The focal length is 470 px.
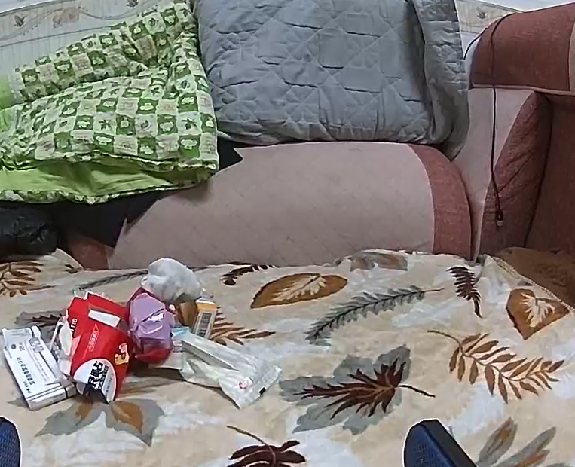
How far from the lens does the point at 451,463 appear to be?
9.0 cm

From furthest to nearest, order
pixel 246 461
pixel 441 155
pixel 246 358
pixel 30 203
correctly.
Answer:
pixel 441 155
pixel 30 203
pixel 246 358
pixel 246 461

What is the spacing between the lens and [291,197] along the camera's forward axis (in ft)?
2.786

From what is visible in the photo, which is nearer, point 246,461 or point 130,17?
point 246,461

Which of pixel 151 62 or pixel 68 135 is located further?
pixel 151 62

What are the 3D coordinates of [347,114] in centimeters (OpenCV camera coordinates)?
(12.9, -25.1, 94.9)

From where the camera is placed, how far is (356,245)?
2.820 ft

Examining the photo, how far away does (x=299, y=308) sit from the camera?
2.056 feet

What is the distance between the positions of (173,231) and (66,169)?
22.9 centimetres

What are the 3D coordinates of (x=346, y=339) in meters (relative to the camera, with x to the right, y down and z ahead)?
(0.072, 0.124, 0.540)

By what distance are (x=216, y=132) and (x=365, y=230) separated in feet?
1.104

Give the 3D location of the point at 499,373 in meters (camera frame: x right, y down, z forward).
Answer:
(0.237, 0.143, 0.453)

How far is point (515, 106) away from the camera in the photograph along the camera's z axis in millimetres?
869

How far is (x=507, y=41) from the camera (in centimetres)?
92.1

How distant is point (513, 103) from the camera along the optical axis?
0.875 meters

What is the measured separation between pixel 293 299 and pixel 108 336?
0.306 metres

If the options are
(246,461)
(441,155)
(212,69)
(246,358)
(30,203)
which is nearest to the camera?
(246,461)

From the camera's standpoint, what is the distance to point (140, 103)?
811mm

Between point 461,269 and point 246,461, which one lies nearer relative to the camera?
point 246,461

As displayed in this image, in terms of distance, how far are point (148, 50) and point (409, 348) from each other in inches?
32.40

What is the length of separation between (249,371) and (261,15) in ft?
2.442

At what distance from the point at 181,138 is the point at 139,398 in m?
0.493

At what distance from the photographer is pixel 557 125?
32.73 inches
